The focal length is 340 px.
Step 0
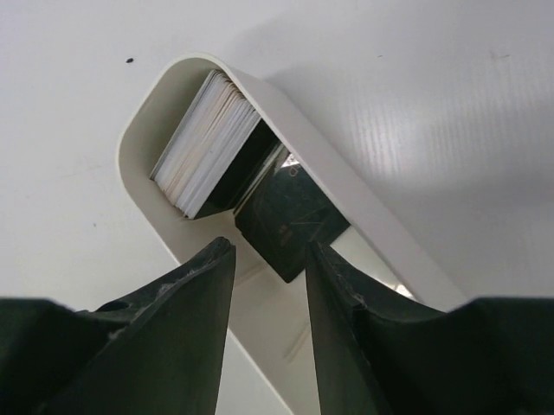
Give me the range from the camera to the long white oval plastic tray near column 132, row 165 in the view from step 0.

21.6 centimeters

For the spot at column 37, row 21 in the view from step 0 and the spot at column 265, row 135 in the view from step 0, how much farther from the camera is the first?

12.9 centimeters

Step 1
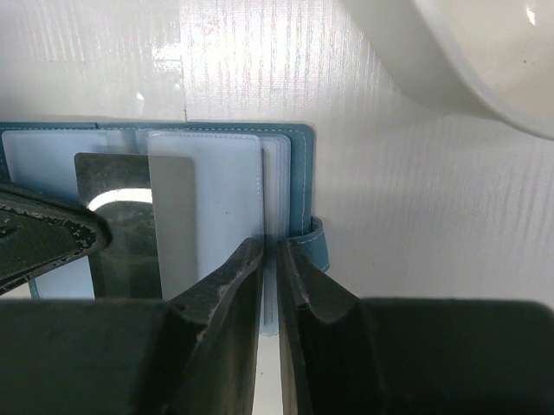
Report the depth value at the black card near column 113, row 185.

15.5 centimeters

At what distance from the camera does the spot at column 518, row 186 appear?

14.2 centimeters

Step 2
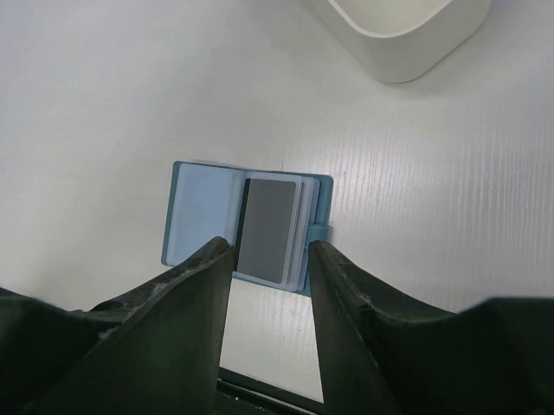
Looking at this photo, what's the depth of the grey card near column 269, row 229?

29.3 centimeters

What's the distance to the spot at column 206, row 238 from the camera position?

31.3 centimeters

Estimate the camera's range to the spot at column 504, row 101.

24.2 centimeters

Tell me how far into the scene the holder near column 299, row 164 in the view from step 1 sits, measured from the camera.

14.9 centimeters

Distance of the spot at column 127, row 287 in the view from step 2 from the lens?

37.3 centimeters

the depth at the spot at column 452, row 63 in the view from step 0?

20.3 centimeters

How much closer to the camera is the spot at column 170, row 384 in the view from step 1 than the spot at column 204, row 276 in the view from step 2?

6.1 centimeters

